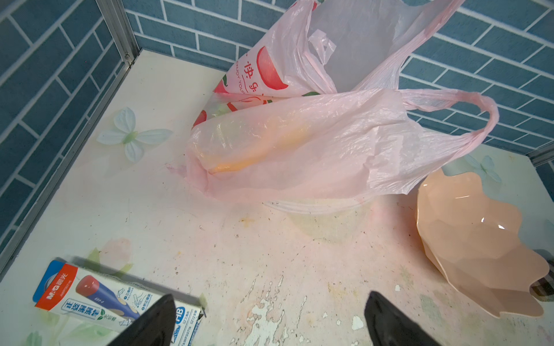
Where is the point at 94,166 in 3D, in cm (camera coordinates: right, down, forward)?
(-29.4, -3.1, 32.3)

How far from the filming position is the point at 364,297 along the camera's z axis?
0.325 meters

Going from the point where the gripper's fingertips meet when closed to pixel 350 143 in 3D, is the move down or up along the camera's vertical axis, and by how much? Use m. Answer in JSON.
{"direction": "up", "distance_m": 0.096}

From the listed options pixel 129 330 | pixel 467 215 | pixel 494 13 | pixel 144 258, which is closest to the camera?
pixel 129 330

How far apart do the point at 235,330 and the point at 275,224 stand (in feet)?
0.505

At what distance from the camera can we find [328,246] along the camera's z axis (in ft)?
1.135

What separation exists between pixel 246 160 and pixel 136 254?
0.204 metres

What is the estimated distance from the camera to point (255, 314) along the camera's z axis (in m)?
0.283

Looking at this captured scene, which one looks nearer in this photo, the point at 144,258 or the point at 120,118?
the point at 144,258

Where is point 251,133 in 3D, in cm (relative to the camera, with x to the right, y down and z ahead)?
(-2.8, -6.8, 27.3)

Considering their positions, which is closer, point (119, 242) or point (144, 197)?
point (119, 242)

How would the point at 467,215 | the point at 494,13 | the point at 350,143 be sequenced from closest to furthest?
1. the point at 350,143
2. the point at 494,13
3. the point at 467,215

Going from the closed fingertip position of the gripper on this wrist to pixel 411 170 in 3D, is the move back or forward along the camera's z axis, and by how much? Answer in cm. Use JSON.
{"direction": "forward", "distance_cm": 12.6}

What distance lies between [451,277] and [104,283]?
1.912ft

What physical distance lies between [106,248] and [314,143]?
320 mm

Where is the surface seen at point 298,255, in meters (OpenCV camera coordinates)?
(0.047, 0.110, 0.330)

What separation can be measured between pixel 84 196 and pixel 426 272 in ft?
1.988

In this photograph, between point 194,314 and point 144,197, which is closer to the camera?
point 194,314

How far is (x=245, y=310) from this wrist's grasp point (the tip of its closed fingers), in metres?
0.224

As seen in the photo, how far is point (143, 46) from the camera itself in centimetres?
46.0

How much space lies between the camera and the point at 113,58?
0.428 meters

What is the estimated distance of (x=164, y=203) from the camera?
1.053 feet

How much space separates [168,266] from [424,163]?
0.354 meters

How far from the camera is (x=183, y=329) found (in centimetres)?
25.0

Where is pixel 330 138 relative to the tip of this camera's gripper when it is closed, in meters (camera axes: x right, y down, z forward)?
(0.071, -0.103, 0.137)

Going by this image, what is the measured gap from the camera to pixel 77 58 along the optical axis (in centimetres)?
35.4

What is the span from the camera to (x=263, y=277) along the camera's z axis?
0.304 meters
